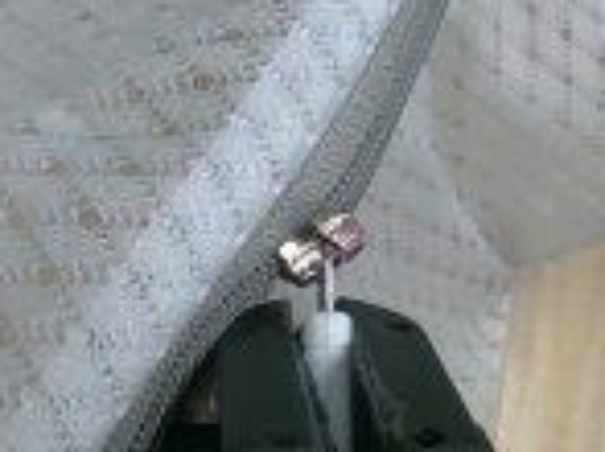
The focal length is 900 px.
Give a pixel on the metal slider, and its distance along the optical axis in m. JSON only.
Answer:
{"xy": [310, 252], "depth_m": 0.106}

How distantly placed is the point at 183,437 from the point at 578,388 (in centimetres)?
11.4

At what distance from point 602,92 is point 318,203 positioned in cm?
7.8

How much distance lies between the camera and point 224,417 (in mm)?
81

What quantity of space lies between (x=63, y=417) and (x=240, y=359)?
0.019m

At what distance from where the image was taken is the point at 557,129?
0.553 ft

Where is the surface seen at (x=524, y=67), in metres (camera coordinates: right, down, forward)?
(0.039, -0.028, 0.167)

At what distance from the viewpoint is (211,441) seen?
0.085 m

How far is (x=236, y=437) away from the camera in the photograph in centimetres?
7.7

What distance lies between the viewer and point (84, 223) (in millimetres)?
90

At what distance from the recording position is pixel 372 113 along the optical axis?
116mm

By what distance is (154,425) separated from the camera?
0.297ft

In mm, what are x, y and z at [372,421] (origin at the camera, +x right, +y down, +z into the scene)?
(6, 18, 81)

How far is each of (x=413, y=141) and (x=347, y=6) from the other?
2.91 inches

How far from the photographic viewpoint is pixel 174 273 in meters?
0.088
